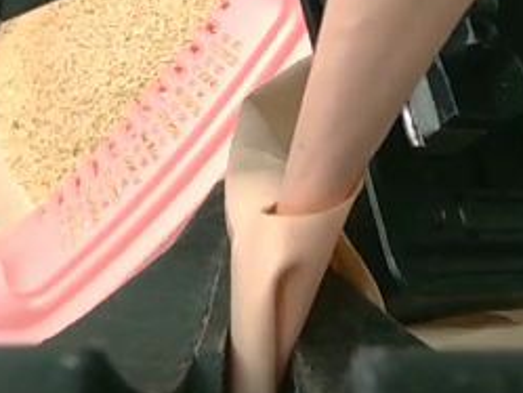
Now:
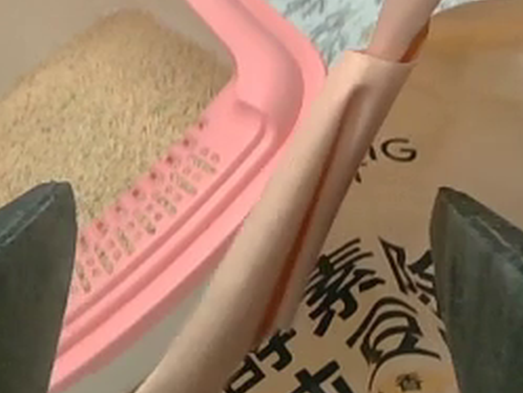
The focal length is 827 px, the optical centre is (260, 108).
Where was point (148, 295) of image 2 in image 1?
[178, 204]
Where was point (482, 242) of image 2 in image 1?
on the gripper
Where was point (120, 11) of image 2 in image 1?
out of view
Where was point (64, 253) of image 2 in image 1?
on the gripper
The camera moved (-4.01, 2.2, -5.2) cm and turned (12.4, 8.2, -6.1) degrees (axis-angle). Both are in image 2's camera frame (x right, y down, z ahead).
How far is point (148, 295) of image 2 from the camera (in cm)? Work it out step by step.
Same point in image 1: (178, 204)
Lens distortion: small
Corrected for the turn = (178, 204) rotated by (-12.4, -8.2, 6.1) degrees = (28, 381)
Parallax in x = 28 - 148 = -120 px
Pixels from centre = 28 - 260 = -232 px
Depth = (focal length * move right - pixels from centre * move ahead) / parallax = (827 * (-4.01) - (-232) * (-5.2)) / (-120) = (-3316.27 - 1206.4) / (-120) = -4522.67 / (-120) = 37.7 cm
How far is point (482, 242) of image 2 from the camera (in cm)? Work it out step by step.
Same point in image 1: it moves with the camera, so can't triangulate
Estimated depth ≈ 12.1 cm
